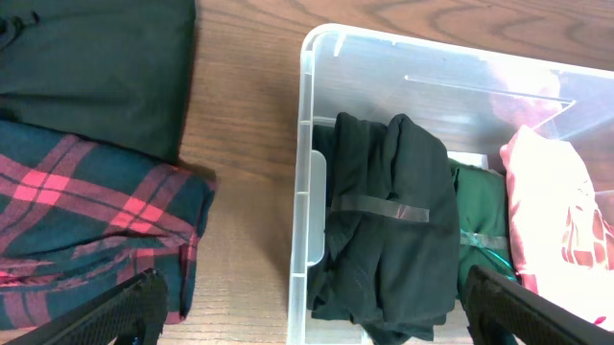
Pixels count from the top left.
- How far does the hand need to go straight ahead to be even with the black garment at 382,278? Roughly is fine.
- 10 centimeters.
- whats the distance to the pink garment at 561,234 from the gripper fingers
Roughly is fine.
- 32 centimeters.
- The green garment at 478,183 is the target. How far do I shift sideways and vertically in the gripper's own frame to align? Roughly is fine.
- 17 centimeters right, 7 centimeters down.
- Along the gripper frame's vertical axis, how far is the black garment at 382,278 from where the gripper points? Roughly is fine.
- 10 centimeters down.
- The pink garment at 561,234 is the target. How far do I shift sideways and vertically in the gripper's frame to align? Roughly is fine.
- 25 centimeters right, 11 centimeters down.
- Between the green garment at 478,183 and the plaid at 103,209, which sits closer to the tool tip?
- The plaid.
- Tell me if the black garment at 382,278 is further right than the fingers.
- Yes.
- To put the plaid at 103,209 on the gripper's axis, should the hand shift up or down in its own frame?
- Down.
